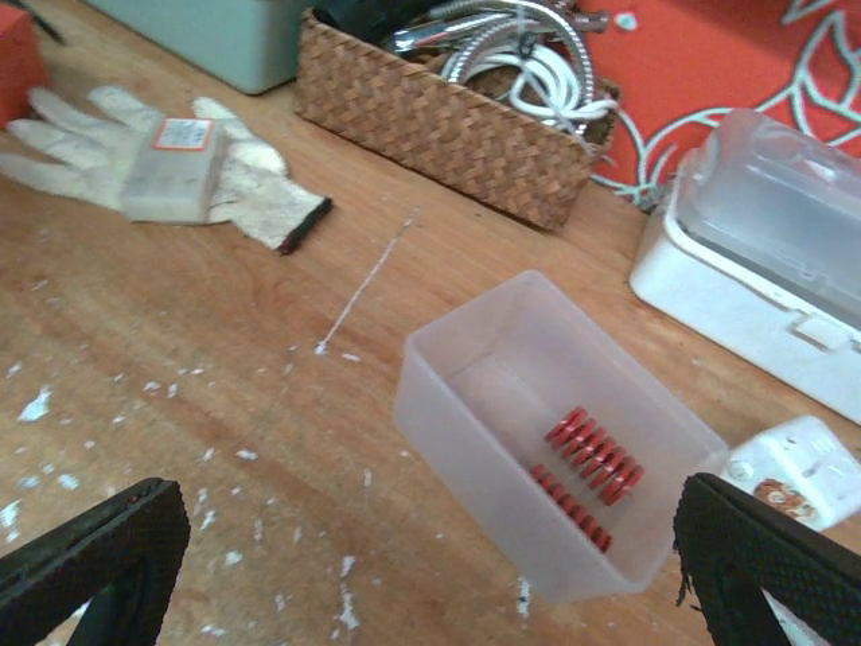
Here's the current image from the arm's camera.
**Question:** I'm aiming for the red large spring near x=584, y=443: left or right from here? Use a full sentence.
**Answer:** To line up with the red large spring near x=584, y=443, the gripper must shift right.

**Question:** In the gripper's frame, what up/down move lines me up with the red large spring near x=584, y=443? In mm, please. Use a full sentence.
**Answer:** In gripper coordinates, the vertical correction needed to align with the red large spring near x=584, y=443 is 127 millimetres down.

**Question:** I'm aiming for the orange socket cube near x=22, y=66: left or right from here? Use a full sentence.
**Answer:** To line up with the orange socket cube near x=22, y=66, the gripper must shift left.

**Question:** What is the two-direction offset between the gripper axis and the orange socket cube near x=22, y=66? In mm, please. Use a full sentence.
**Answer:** Aligning the claw with the orange socket cube near x=22, y=66 in the end effector's frame takes 279 millimetres to the left and 68 millimetres up.

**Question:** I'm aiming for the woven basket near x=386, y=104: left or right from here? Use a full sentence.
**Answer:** To line up with the woven basket near x=386, y=104, the gripper must shift left.

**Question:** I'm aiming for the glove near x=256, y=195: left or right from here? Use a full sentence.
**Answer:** To line up with the glove near x=256, y=195, the gripper must shift left.

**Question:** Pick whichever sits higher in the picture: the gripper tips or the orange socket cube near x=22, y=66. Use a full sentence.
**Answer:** In the picture, the orange socket cube near x=22, y=66 appears higher than the gripper tips.

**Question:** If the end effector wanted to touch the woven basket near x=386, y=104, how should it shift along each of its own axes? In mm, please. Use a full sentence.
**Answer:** The fingertips will meet the woven basket near x=386, y=104 after a gripper-frame move of 40 millimetres to the left, 39 millimetres up and 381 millimetres forward.

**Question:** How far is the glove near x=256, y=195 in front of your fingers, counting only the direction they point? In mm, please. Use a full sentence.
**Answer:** The approach-axis offset between the TCP and the glove near x=256, y=195 is 297 millimetres.

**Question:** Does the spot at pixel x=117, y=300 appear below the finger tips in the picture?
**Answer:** No.

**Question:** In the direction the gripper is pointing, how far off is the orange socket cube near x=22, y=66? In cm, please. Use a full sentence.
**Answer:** To be level with the orange socket cube near x=22, y=66, the gripper must still advance 31.2 centimetres.

